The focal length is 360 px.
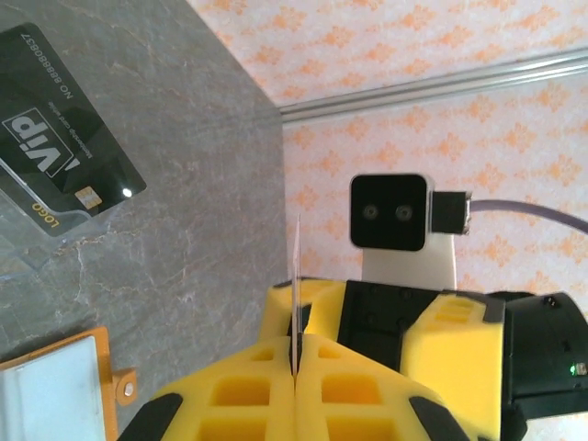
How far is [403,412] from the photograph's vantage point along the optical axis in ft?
0.189

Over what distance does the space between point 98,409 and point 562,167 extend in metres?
0.791

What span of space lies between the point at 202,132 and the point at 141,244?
0.186 metres

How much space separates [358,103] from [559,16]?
0.354 metres

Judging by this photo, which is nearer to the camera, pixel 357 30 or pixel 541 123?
pixel 357 30

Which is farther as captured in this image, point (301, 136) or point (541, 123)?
point (301, 136)

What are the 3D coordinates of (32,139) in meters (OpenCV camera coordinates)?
(-0.112, -0.036, 0.156)

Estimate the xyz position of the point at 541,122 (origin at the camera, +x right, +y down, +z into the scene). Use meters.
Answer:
(0.478, -0.187, 0.678)

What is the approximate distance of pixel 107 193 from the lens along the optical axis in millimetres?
184

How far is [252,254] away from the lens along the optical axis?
584 mm

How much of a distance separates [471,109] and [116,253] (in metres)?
0.706

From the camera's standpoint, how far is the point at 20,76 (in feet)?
0.471

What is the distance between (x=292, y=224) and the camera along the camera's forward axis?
0.790 metres

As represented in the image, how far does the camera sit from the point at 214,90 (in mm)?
507

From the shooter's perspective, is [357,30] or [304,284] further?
[357,30]

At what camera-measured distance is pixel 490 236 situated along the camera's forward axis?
0.681 m

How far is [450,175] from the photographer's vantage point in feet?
2.358
